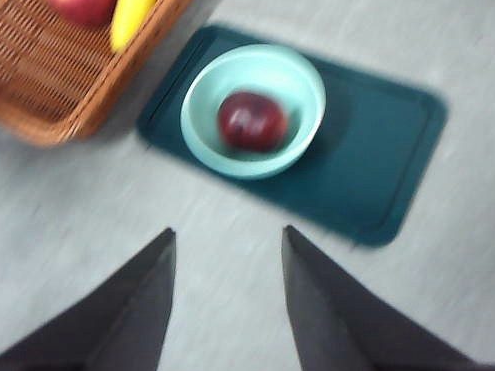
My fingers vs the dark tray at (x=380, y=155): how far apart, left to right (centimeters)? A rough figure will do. 14 cm right
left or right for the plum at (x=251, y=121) Right
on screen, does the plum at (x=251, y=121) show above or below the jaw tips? Above
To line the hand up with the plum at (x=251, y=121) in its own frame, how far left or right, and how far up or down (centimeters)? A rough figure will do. 2 cm right; 6 cm down
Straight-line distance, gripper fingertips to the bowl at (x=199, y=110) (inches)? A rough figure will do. 12 in
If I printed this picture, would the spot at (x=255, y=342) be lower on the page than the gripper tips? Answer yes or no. Yes
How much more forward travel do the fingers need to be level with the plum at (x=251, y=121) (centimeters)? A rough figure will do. 25 cm
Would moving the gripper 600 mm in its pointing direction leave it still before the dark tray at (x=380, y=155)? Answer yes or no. No
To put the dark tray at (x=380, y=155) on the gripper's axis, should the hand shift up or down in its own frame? Down
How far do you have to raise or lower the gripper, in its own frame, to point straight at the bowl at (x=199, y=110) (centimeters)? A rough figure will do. 6 cm down
